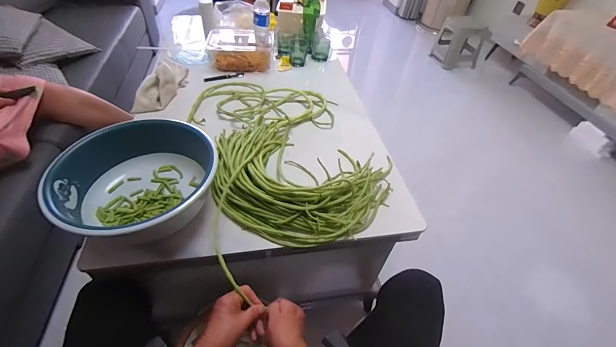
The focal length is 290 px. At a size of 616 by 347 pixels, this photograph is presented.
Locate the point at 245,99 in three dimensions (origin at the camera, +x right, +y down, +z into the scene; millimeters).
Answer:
(-199, -234, 925)

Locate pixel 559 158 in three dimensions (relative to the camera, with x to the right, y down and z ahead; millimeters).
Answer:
(1473, -87, 1739)

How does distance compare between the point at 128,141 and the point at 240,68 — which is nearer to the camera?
the point at 128,141

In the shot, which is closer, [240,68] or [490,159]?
[240,68]

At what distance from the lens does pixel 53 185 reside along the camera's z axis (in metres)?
0.525

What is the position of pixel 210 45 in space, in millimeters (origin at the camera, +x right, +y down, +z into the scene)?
(-337, -439, 996)

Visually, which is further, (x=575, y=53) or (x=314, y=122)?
(x=575, y=53)

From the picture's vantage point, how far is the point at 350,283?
84.0 cm

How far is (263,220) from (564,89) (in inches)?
76.28

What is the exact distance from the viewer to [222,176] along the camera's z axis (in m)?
0.671

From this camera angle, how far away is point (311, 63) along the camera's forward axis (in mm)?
1300

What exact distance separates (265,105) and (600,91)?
67.44 inches

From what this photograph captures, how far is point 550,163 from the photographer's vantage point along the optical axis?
1.792 meters

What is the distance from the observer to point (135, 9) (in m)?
1.668

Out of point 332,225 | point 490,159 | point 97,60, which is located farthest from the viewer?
point 490,159

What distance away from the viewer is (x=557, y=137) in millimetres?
1738

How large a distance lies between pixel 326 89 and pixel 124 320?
1.145 meters

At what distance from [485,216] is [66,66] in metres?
2.629

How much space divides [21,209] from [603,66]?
8.063 feet

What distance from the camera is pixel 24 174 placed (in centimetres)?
82.6

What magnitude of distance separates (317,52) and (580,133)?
1.520 metres

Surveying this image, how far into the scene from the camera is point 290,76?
1.296 metres

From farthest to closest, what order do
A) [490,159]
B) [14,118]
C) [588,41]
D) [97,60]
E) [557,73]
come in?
[490,159] > [557,73] > [588,41] > [97,60] > [14,118]
